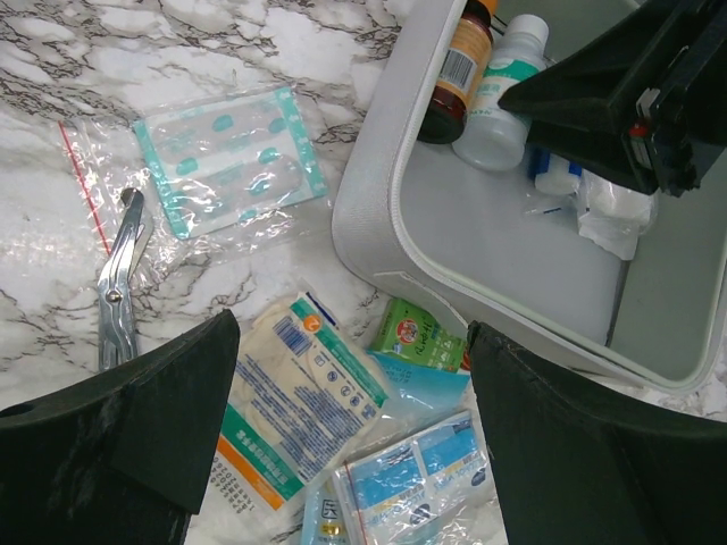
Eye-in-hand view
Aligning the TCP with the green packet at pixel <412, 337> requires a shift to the right.
